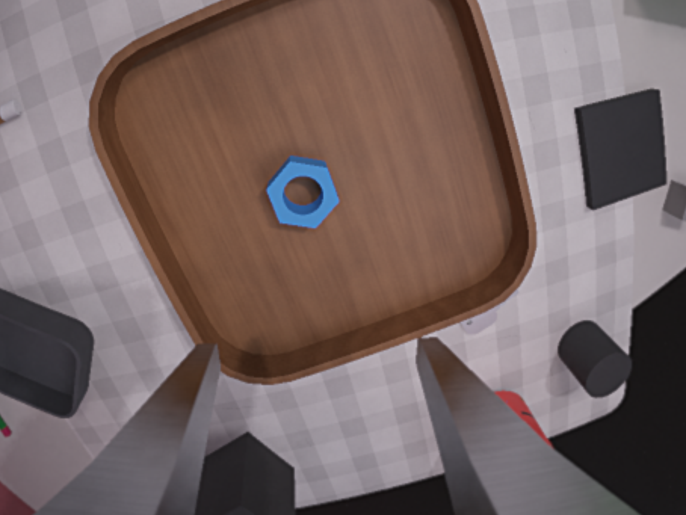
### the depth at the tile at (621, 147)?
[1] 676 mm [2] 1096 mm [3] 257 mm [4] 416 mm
[3] 257 mm

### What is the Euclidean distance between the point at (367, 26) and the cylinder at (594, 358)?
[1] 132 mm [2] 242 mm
[2] 242 mm

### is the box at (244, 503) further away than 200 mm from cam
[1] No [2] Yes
[2] Yes

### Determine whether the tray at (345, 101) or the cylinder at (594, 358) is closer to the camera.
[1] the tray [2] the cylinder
[1] the tray

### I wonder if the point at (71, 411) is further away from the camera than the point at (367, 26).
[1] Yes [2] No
[1] Yes

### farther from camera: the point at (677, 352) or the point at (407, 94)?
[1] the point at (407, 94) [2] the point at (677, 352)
[2] the point at (677, 352)

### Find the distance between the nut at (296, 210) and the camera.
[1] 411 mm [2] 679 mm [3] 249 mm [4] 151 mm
[3] 249 mm

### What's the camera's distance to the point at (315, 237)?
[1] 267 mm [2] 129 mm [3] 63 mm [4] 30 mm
[1] 267 mm

